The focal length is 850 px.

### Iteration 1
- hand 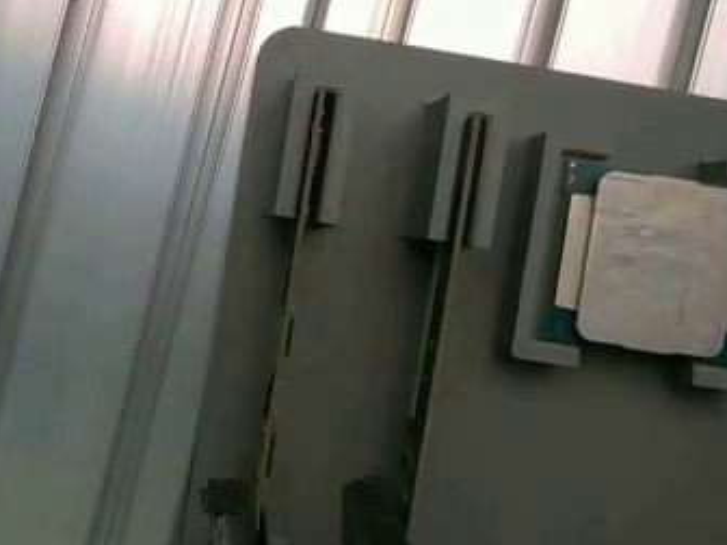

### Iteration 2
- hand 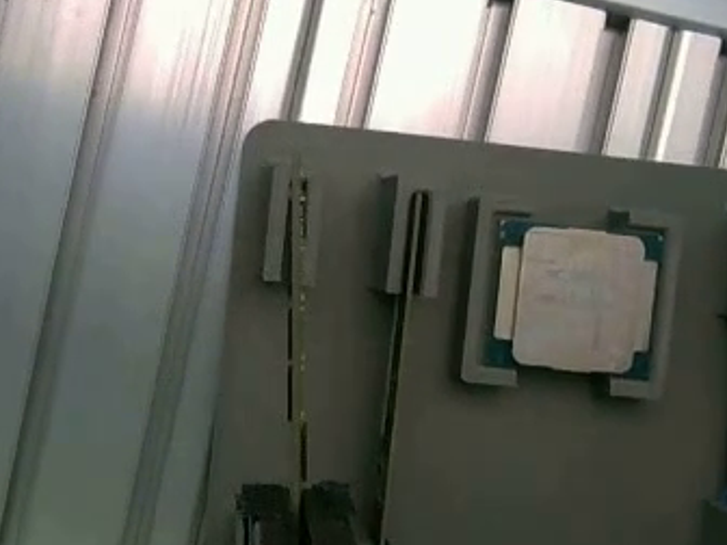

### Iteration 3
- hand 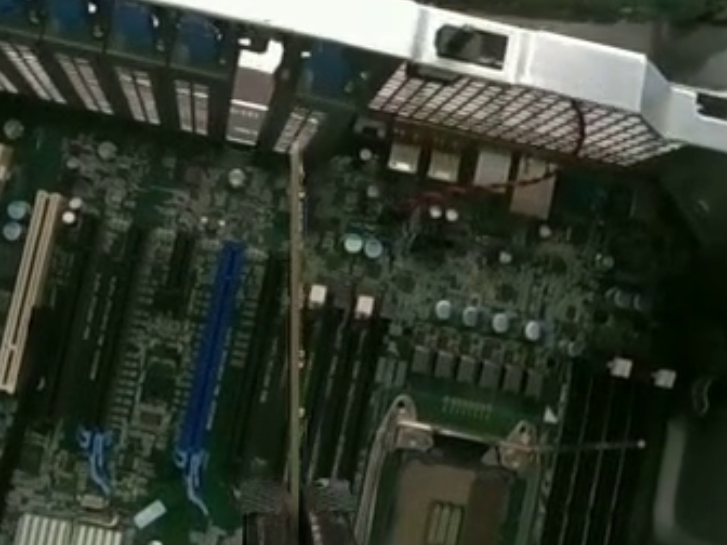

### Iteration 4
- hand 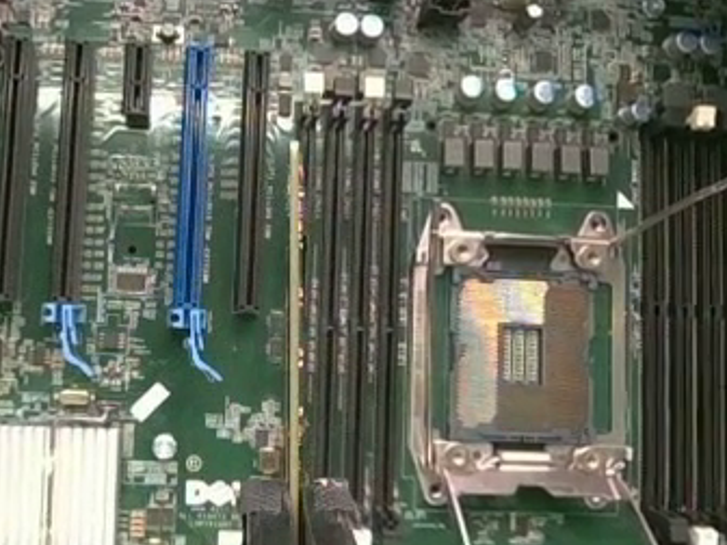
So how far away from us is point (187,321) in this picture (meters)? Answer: Close to 0.275 m.
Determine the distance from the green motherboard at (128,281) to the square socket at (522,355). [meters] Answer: About 0.138 m apart.
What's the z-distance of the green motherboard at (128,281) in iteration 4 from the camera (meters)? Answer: The depth is 0.282 m.
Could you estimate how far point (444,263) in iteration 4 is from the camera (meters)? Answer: The camera is 0.300 m from point (444,263) in iteration 4.
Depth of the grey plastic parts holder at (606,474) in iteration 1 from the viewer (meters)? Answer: That's 0.235 m.
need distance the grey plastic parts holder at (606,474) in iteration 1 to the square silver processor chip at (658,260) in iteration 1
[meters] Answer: Approximately 0.059 m.
